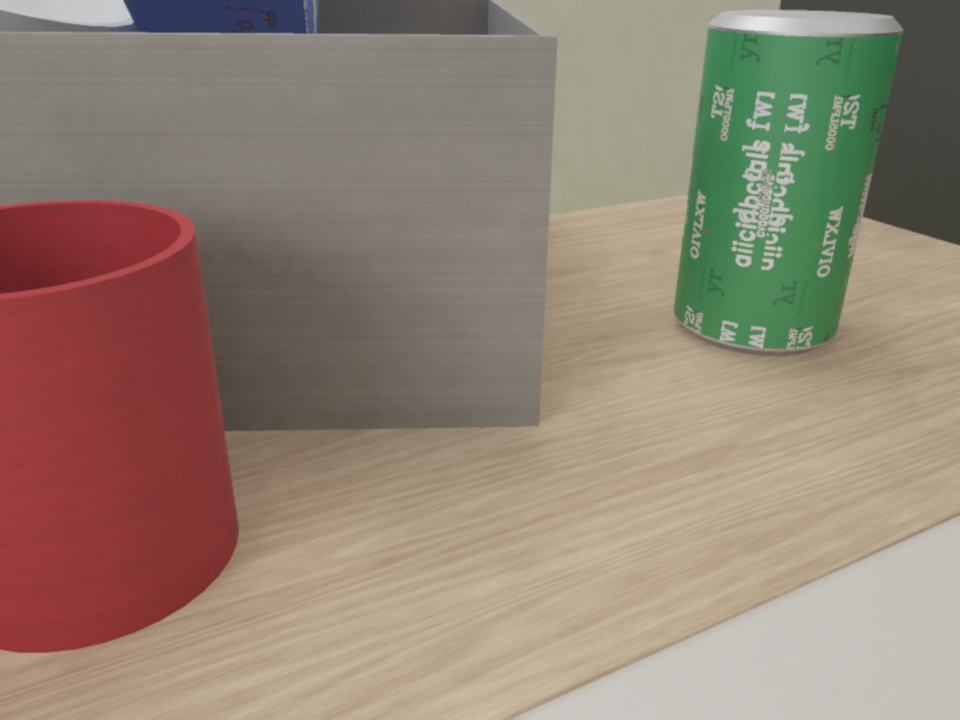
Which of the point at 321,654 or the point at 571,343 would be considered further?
the point at 571,343

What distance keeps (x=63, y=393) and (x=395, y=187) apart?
0.359ft

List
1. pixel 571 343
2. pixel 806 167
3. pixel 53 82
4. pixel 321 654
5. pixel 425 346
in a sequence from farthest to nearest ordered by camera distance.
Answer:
pixel 571 343, pixel 806 167, pixel 425 346, pixel 53 82, pixel 321 654

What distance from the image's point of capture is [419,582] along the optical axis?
20.1cm

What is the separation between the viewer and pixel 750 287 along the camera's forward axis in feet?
1.00

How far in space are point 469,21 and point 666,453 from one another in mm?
299

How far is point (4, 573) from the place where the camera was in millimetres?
170

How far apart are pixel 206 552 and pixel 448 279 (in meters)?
0.10

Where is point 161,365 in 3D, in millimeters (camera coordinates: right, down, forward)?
(-66, 1, 170)

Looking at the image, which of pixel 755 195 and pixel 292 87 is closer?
pixel 292 87

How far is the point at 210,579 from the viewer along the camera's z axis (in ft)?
0.65

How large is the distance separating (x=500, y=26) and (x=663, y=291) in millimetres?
141

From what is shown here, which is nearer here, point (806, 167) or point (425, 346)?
point (425, 346)

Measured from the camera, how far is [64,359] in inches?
6.08

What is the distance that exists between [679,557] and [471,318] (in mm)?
93

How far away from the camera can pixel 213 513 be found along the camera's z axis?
19.6cm

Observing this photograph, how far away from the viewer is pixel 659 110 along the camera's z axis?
286.6 cm

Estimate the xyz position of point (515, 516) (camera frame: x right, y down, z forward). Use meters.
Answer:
(0.010, 0.043, 0.226)

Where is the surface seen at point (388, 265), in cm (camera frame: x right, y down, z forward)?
(-2.7, -2.8, 24.3)

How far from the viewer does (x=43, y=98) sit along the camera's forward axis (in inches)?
8.58

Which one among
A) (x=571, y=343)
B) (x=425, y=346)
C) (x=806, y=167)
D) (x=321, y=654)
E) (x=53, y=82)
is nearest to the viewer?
(x=321, y=654)

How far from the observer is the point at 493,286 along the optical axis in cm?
24.7

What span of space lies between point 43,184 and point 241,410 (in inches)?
3.40
